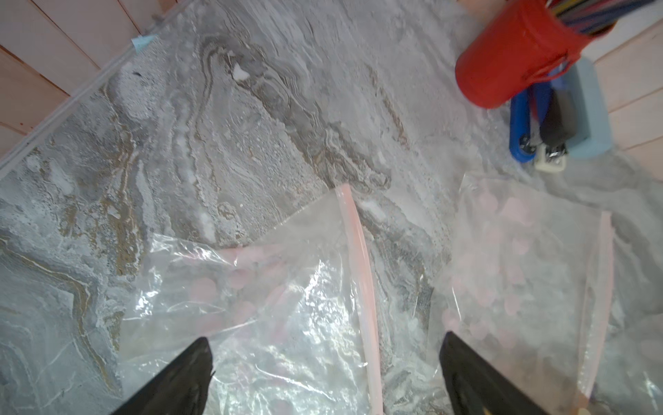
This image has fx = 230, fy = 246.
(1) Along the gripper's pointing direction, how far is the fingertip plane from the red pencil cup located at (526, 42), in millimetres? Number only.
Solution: 222
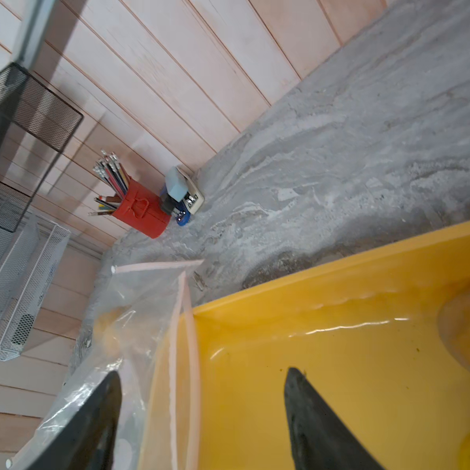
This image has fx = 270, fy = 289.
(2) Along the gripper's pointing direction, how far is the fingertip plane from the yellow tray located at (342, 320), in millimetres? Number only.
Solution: 124
